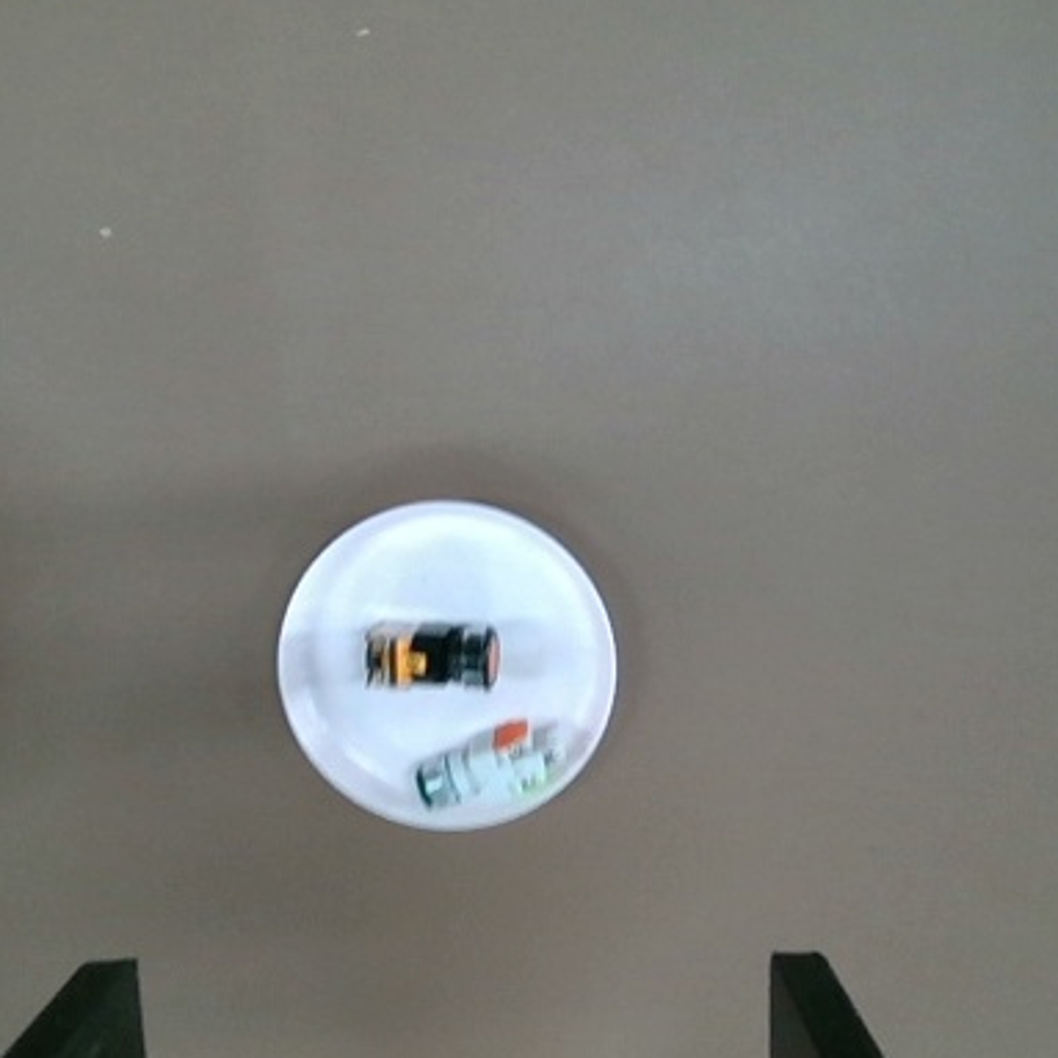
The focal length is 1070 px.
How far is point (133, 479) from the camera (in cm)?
58.4
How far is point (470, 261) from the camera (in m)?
0.555
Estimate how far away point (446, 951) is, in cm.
64.0
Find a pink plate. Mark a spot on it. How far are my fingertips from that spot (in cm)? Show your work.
Where the fingertips would meet: at (454, 976), depth ~ 16.4 cm
Pink plate: at (341, 722), depth ~ 60.3 cm
Ahead = object depth - fingertip depth = 60.3 - 16.4 = 43.9 cm
Right of the fingertips ~ -9.3 cm
Down from the fingertips ~ 1.6 cm
Distance = sqrt(ahead**2 + right**2 + down**2) = sqrt(43.9**2 + (-9.3)**2 + 1.6**2) = 44.9 cm
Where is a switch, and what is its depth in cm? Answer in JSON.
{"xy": [432, 653], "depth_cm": 57.0}
